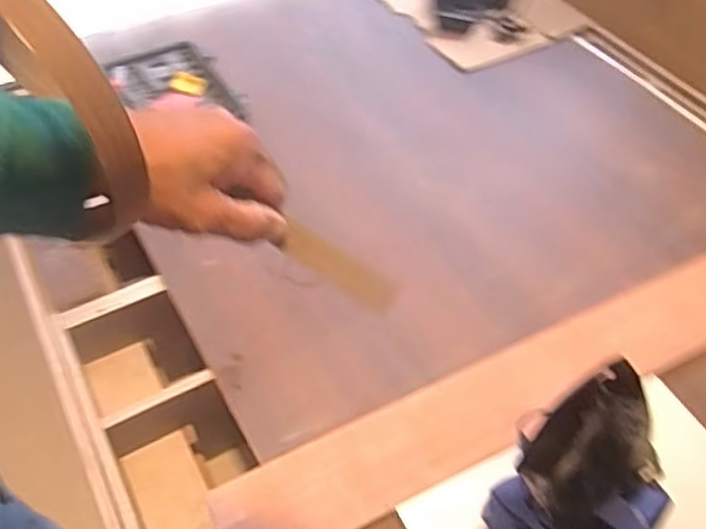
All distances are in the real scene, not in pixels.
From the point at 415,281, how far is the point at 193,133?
92.0 cm

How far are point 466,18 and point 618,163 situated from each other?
1.952ft

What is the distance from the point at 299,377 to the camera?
45.40 inches

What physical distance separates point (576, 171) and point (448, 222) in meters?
0.326

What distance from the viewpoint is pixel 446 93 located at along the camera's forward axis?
1704mm

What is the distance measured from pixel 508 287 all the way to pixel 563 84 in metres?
0.688

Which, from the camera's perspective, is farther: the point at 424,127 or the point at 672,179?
the point at 424,127

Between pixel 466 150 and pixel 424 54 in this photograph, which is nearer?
pixel 466 150

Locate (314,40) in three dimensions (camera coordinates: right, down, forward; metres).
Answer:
(-0.105, -0.606, 1.865)

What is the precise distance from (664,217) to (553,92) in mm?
458

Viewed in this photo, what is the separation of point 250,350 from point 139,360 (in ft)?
0.867

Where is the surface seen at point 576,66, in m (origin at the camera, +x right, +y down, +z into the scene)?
(0.564, -0.501, 1.758)

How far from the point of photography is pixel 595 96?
5.525 ft

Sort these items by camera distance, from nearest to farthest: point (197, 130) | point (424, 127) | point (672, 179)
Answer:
point (197, 130)
point (672, 179)
point (424, 127)

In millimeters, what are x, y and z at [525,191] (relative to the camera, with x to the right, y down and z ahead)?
(371, -156, 1488)

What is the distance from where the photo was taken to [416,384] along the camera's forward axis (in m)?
1.142

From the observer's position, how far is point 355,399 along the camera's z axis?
1.116m

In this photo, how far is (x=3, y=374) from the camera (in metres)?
1.873

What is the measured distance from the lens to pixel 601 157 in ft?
5.079

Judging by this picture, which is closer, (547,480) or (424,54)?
(547,480)

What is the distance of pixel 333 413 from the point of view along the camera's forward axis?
1099mm

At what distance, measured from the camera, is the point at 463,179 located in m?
1.526

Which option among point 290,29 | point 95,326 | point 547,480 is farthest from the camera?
point 290,29
